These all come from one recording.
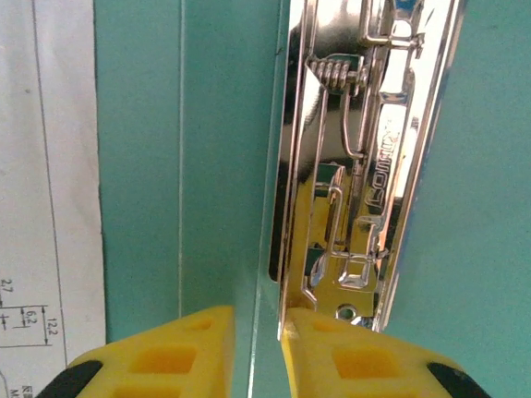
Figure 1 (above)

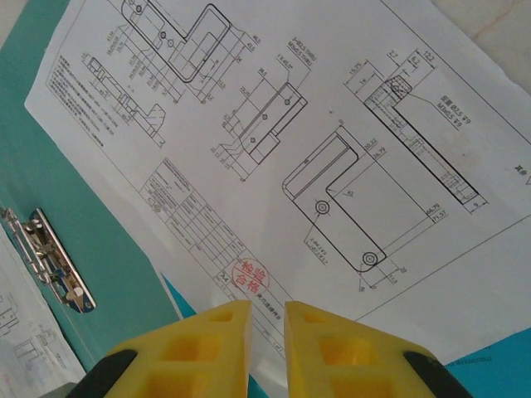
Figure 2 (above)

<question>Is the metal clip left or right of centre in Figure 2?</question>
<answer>left</answer>
